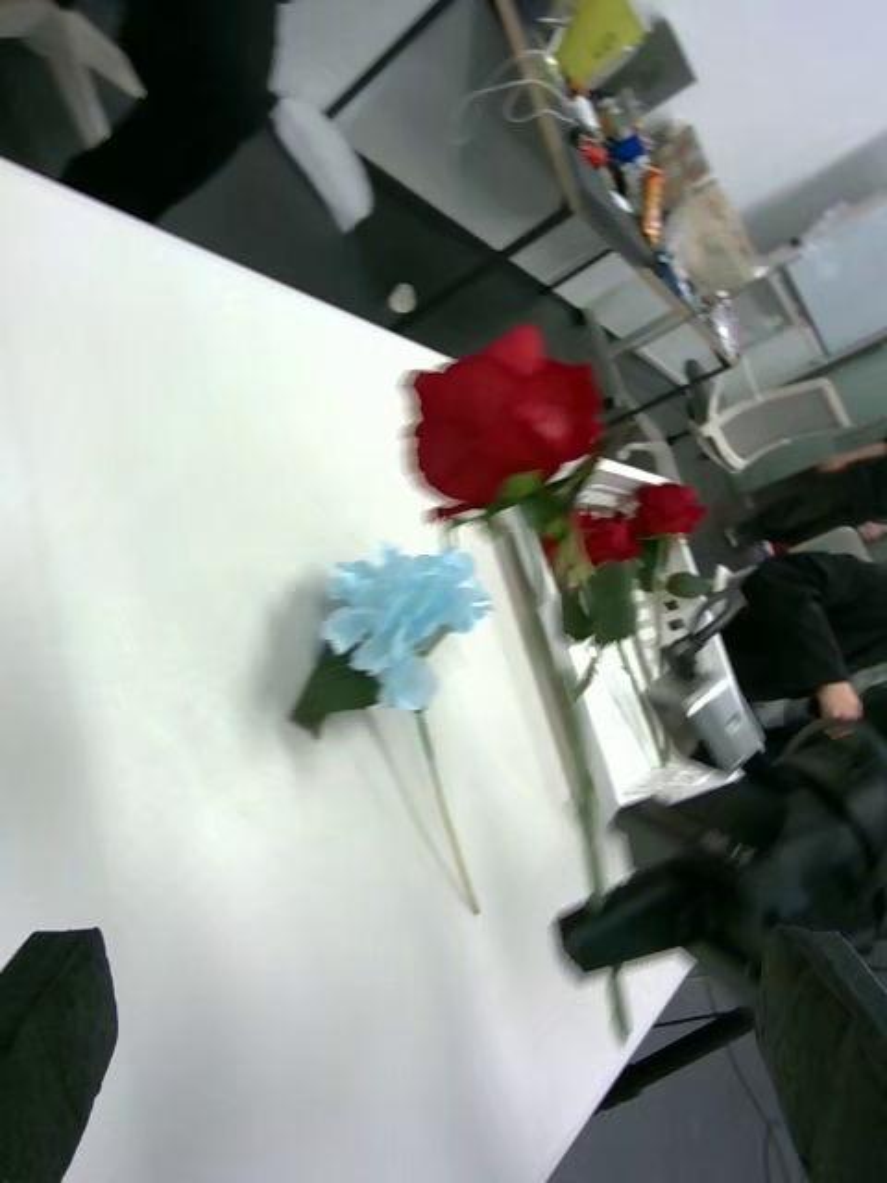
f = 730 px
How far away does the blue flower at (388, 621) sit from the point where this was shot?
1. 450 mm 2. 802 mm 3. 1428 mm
1. 450 mm
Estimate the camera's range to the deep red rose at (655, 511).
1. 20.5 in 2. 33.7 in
2. 33.7 in
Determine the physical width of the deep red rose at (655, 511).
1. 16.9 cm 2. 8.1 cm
2. 8.1 cm
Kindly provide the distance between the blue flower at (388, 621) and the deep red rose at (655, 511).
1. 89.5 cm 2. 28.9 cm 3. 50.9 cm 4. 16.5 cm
3. 50.9 cm
